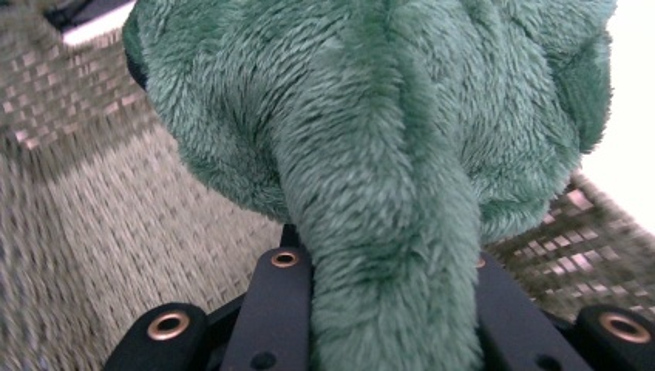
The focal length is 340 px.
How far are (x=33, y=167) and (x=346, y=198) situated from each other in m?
0.317

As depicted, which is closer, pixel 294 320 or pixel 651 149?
pixel 294 320

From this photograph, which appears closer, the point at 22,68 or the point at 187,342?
the point at 187,342

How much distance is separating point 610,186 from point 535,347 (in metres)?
0.279

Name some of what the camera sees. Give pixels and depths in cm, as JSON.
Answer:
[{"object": "green plush", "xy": [371, 155], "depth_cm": 6.4}, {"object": "basket", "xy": [93, 232], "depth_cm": 25.1}]

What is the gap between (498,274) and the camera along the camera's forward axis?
0.075 meters

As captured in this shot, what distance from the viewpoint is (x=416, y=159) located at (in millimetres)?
64

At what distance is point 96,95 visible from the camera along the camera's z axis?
0.274 meters

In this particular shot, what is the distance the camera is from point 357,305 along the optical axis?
61 millimetres

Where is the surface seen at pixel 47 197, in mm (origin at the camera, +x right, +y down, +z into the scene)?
(-221, 9, 262)

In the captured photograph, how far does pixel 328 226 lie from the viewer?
0.218ft

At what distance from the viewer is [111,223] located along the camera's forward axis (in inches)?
10.01

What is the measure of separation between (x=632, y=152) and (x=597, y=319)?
29.2cm

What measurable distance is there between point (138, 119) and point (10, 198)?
0.345 ft

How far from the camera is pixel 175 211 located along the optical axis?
258 mm

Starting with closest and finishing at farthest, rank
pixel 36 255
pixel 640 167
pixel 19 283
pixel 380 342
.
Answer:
pixel 380 342
pixel 19 283
pixel 36 255
pixel 640 167

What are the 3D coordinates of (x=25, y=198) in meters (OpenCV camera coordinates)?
(-0.218, 0.009, 0.240)

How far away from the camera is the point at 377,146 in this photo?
0.210 feet
